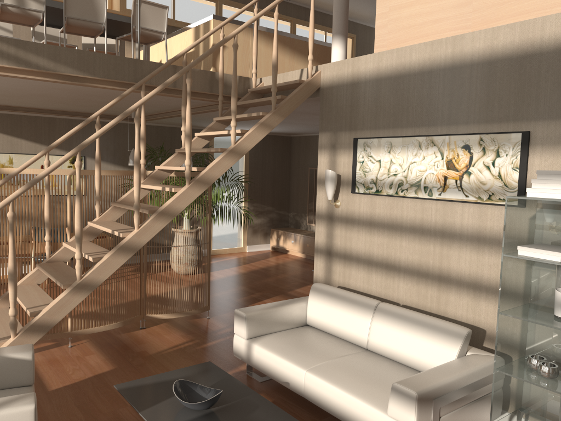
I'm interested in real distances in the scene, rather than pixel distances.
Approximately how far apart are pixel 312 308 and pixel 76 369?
6.63 feet

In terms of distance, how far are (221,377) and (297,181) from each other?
23.5 feet

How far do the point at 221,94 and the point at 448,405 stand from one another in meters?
3.64

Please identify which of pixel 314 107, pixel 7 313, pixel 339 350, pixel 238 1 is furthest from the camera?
pixel 238 1

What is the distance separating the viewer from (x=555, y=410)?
2.77 meters

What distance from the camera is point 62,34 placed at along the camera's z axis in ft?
20.8

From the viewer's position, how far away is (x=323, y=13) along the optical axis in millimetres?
10496

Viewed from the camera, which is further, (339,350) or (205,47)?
(205,47)

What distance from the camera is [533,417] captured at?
9.20ft

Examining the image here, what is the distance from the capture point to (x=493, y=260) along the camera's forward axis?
10.9ft

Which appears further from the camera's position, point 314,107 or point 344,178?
point 314,107

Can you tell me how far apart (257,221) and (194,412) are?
719 cm

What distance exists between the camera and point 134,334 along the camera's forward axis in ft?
16.0

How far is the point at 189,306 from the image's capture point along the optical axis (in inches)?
233

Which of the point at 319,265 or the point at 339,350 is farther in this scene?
the point at 319,265

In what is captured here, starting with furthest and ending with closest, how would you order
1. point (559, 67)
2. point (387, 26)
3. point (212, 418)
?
point (387, 26)
point (559, 67)
point (212, 418)

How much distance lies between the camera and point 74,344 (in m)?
4.57

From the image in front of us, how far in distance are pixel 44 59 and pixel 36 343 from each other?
2585 millimetres

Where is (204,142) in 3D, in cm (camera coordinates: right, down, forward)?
(-78, -69, 497)

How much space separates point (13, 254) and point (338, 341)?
237 cm

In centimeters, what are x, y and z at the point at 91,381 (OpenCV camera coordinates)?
(-149, 134, 382)

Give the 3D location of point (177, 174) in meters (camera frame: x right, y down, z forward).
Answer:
(-1.06, -0.37, 5.01)

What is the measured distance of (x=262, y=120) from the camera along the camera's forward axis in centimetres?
429
